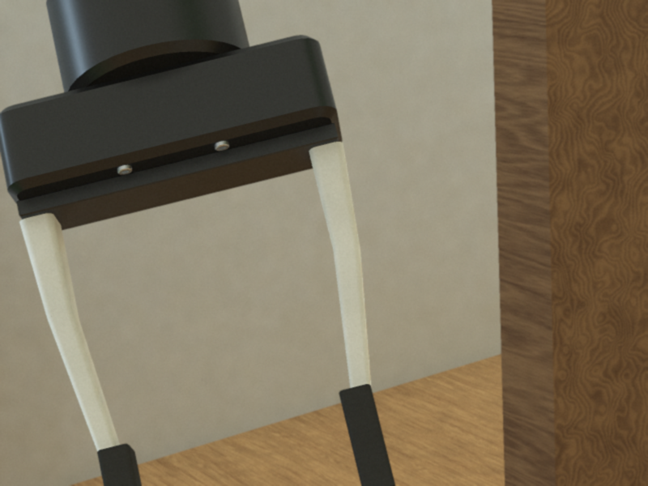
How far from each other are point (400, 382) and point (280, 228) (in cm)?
60.5

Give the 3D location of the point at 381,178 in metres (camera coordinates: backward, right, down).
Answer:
(-4.529, 0.144, -0.162)

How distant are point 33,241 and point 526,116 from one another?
1.765m

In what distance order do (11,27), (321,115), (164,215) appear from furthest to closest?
1. (164,215)
2. (11,27)
3. (321,115)

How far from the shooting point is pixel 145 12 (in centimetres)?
61.0

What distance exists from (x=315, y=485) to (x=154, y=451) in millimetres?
438

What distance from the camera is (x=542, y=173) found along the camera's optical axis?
7.617ft

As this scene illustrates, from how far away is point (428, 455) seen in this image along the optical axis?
408.5cm

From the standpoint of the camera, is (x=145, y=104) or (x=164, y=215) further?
(x=164, y=215)

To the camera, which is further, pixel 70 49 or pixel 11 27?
pixel 11 27

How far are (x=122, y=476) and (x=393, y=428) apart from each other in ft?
12.241

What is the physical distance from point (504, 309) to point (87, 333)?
1.722 m

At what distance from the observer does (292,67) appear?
0.612m

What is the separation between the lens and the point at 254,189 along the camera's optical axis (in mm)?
4254

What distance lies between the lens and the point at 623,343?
241.3 cm

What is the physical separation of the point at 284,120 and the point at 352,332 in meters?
0.075

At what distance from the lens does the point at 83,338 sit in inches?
24.03

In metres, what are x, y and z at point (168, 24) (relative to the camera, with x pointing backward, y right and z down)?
(-0.609, -0.053, -0.074)

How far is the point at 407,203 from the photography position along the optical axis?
4601 millimetres

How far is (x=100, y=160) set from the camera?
607 mm

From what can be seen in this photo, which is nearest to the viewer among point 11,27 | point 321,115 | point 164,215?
point 321,115

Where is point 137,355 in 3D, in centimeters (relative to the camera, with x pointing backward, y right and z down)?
(-407.9, -42.4, 25.5)
